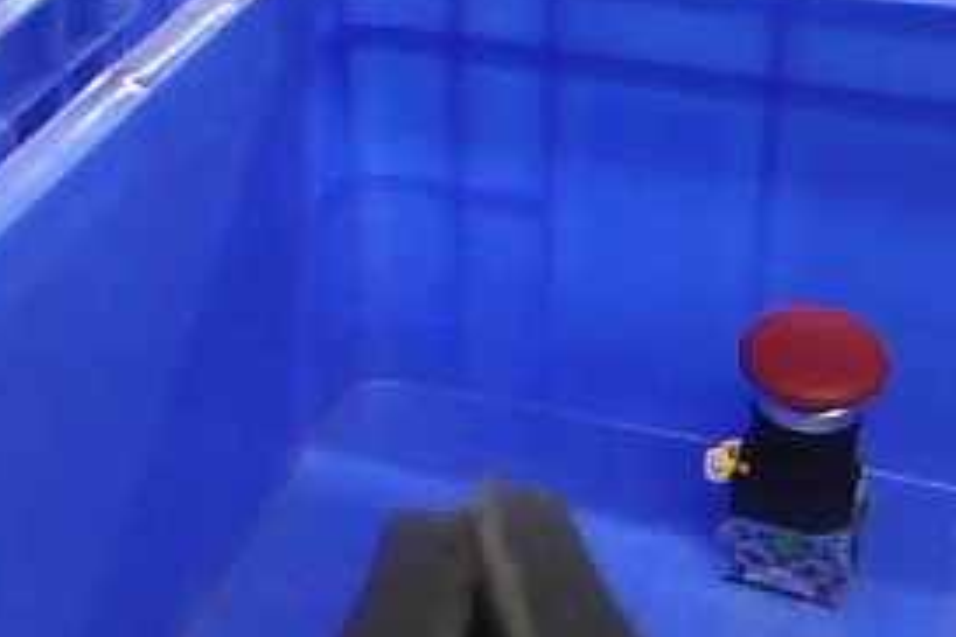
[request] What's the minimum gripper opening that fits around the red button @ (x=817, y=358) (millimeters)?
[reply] 37 mm
